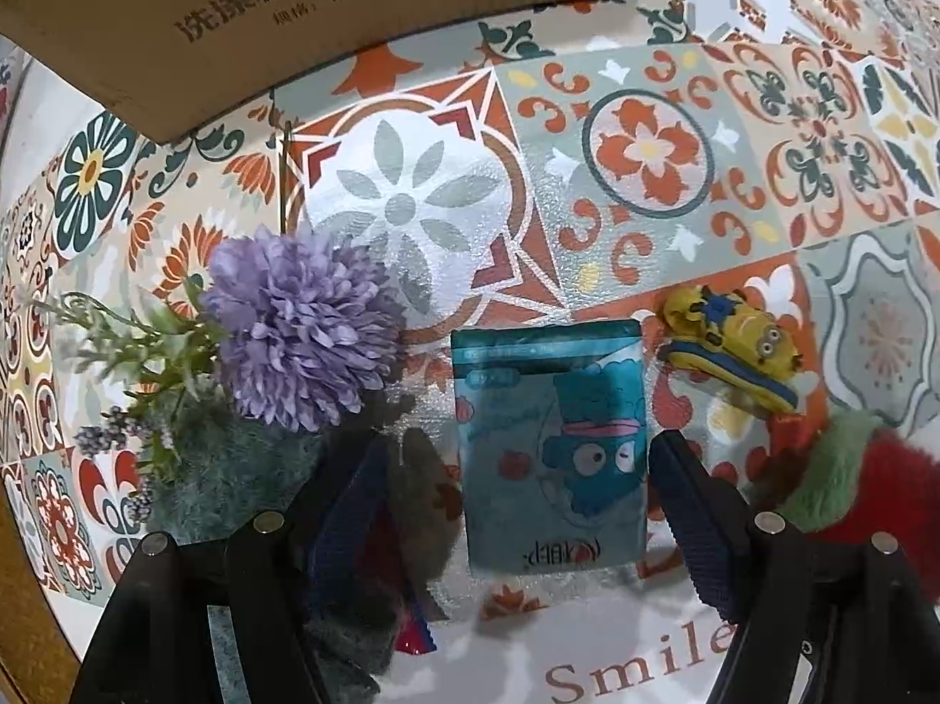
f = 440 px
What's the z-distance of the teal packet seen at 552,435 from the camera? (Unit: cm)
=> 10.9
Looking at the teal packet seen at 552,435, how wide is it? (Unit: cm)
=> 5.0
